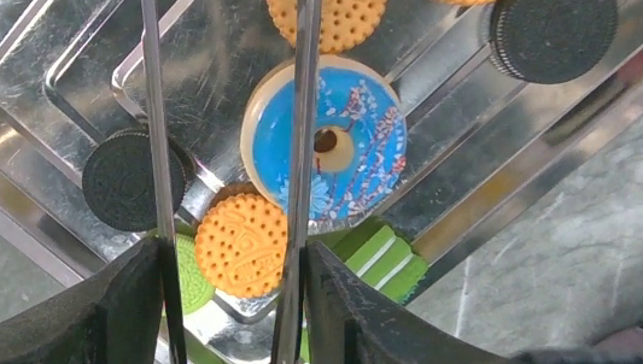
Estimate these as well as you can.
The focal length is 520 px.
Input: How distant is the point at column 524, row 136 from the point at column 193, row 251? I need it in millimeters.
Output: about 160 mm
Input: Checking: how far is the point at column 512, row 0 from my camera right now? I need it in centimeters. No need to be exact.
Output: about 22 cm
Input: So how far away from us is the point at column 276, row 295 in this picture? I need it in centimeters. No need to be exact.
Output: about 26 cm
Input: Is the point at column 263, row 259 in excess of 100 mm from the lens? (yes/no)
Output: yes
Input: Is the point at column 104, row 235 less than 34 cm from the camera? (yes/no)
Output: yes
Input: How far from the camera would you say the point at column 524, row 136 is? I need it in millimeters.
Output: about 249 mm
